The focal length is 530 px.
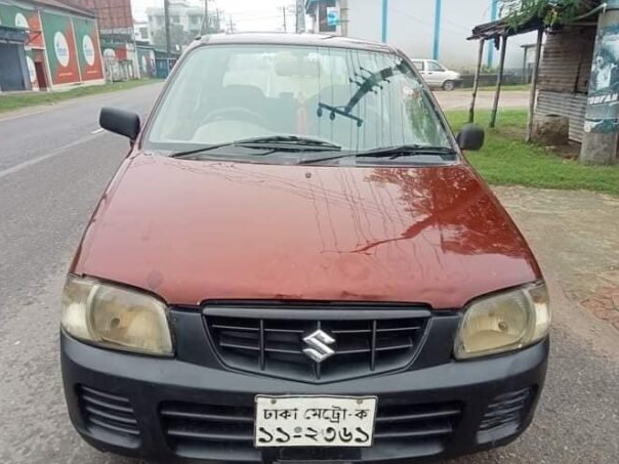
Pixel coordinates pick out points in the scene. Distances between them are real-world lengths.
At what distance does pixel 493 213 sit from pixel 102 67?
4273cm

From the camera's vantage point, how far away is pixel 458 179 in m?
2.40

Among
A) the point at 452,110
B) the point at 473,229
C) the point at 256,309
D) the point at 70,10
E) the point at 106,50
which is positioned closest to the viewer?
the point at 256,309

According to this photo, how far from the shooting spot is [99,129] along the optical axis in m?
12.3

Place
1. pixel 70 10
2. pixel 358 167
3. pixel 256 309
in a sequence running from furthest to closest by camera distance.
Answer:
pixel 70 10 > pixel 358 167 > pixel 256 309

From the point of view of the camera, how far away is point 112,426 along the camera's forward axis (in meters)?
1.71

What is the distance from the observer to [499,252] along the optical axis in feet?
6.10

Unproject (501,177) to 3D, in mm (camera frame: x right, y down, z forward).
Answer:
(2612, -738, 7319)

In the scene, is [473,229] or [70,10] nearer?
[473,229]

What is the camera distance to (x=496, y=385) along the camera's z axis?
1705mm

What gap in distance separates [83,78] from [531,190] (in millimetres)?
35586

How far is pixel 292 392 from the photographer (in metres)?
1.57

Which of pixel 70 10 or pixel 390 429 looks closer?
pixel 390 429

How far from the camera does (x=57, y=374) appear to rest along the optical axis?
106 inches

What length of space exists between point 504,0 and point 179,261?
8.06 m

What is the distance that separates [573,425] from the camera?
2438mm

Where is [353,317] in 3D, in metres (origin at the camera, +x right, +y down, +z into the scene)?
(0.13, 0.25, 1.60)

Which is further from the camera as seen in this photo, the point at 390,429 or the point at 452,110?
the point at 452,110

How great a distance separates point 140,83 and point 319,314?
138ft

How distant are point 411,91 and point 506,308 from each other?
5.55 feet

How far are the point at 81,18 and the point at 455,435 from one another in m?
40.9

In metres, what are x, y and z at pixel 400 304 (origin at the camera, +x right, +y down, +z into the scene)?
(0.27, 0.22, 1.62)

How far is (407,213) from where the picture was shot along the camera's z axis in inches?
80.1
